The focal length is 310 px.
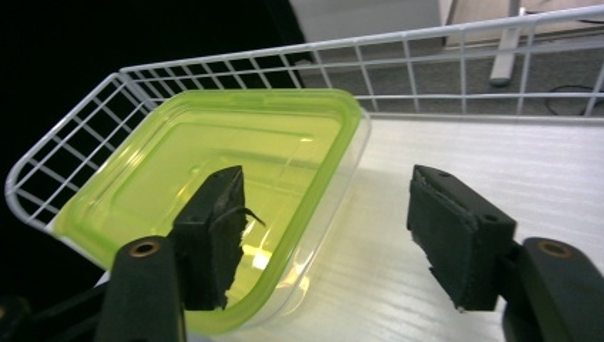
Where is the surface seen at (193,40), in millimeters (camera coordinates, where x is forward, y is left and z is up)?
(1344, 472, 567)

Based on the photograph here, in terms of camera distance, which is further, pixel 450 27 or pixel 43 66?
pixel 43 66

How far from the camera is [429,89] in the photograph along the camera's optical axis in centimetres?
138.0

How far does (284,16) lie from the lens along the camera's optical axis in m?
1.599

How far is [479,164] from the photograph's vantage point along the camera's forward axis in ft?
0.481

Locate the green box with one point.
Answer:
(215, 158)

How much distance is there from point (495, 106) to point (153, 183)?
1290 millimetres

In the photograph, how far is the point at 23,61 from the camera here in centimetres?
88.3

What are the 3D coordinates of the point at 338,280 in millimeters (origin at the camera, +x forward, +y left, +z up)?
(140, -17, -49)

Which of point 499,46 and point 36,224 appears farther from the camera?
point 499,46

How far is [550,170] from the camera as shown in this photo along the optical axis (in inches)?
5.22

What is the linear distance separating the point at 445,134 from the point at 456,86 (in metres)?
1.352

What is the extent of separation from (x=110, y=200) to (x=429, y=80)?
1480mm

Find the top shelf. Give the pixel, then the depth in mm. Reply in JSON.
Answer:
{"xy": [500, 177], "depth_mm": 139}

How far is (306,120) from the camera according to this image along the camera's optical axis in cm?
16.6

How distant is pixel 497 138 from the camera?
0.151 metres

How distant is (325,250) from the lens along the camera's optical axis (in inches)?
5.95

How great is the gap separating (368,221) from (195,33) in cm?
141.5

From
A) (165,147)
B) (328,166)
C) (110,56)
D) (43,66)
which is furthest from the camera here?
(110,56)
